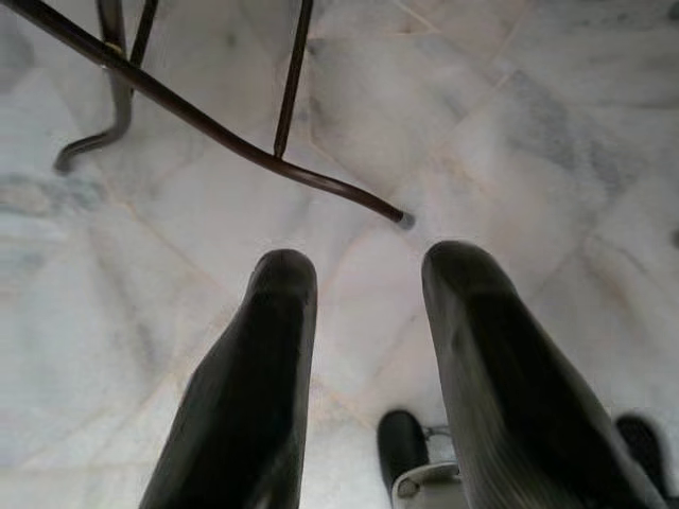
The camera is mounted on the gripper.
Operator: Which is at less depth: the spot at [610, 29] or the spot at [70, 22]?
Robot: The spot at [70, 22].
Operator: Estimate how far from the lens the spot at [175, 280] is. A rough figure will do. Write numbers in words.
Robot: Seventy-two centimetres.
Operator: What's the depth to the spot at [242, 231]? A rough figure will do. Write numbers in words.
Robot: Seventy-three centimetres.
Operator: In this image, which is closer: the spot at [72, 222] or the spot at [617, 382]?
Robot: The spot at [617, 382].
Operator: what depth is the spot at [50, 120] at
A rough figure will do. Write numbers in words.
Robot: Eighty-three centimetres.
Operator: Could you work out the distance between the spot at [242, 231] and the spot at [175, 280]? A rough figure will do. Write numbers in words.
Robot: Fourteen centimetres.
